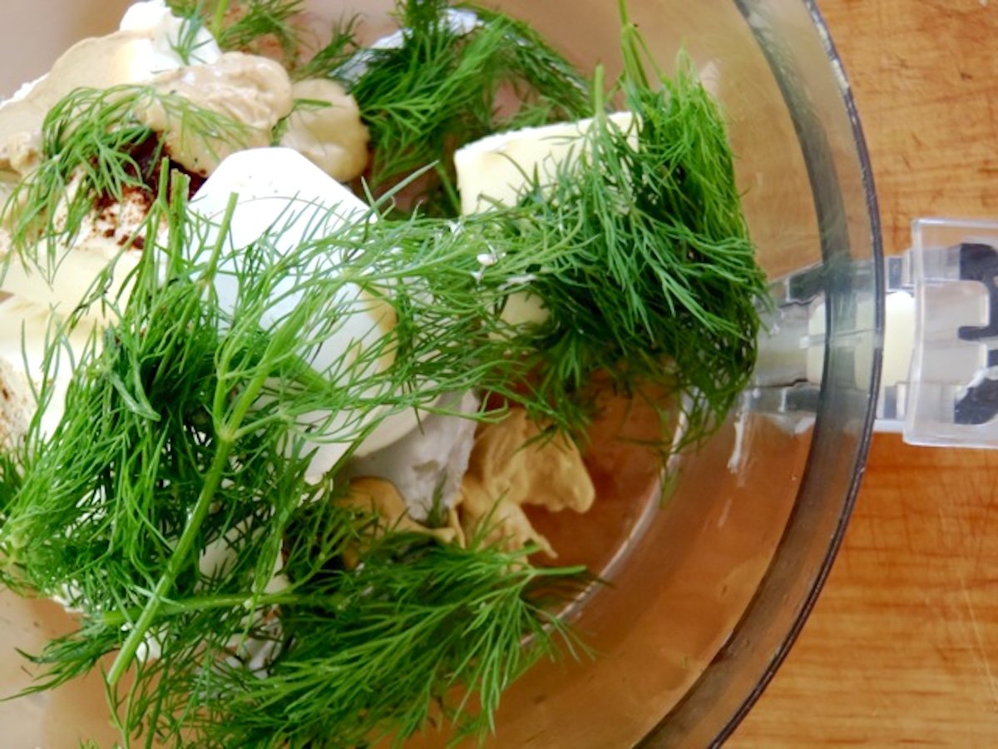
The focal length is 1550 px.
Operator: closer to camera: the dill stem at [203, 494] or the dill sprig at [650, 259]?
Robot: dill stem
Operator: How long is the dill stem at [203, 494], as best you can tell? In centimetres, please. A rough figure will do. Number only.
Robot: 9
Operator: Tell me if the dill sprig at [650, 259] would slide into a 3 centimetres opening without touching the sides. (yes/no)
Robot: no
